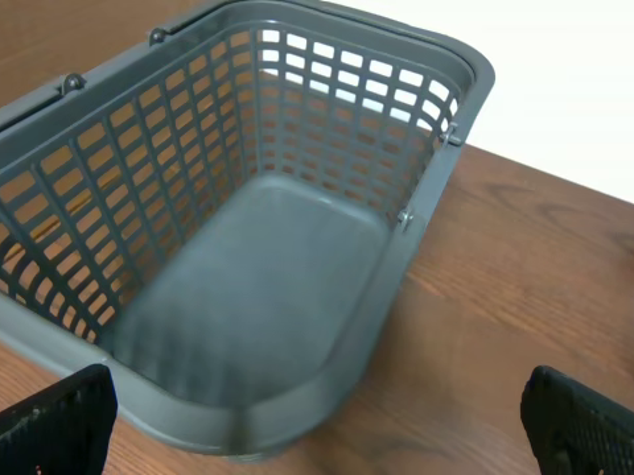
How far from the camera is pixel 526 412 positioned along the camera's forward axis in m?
0.095

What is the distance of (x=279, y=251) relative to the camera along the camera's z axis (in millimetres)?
564

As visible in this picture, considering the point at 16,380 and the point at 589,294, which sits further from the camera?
the point at 589,294

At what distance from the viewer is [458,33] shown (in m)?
0.666

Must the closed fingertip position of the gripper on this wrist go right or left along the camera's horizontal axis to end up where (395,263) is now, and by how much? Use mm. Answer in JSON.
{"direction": "right", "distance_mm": 46}

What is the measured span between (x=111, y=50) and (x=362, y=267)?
1.445 feet

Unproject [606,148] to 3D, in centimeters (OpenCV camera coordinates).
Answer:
(45.4, -14.0, 66.7)

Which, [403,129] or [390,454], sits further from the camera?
[403,129]

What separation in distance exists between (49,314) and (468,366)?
0.436 m

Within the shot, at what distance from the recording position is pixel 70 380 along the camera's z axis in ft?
0.278

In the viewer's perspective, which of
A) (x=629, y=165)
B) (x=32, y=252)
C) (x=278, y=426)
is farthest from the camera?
(x=629, y=165)

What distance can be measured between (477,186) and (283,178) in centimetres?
31.7

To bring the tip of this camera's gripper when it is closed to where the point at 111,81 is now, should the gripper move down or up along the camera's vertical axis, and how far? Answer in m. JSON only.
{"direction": "up", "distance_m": 0.168}

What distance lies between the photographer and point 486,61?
1.359 feet

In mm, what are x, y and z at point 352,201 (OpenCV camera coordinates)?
(49, -52, 612)

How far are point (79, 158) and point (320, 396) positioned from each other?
0.982 feet

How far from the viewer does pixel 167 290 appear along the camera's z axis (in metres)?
0.510

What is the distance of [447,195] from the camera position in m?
0.679

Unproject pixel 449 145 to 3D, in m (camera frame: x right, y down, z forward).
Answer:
(0.101, -0.070, 0.329)

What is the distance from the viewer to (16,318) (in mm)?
203

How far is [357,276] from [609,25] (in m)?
0.475

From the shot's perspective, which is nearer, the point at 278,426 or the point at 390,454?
the point at 278,426

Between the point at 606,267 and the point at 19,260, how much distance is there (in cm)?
70.3

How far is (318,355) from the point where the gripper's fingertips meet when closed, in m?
0.392

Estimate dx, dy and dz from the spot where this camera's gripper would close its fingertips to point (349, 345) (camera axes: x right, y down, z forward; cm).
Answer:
(1.7, 1.8, 11.2)

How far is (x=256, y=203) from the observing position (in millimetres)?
615

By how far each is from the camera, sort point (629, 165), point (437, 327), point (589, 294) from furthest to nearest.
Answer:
point (629, 165) → point (589, 294) → point (437, 327)
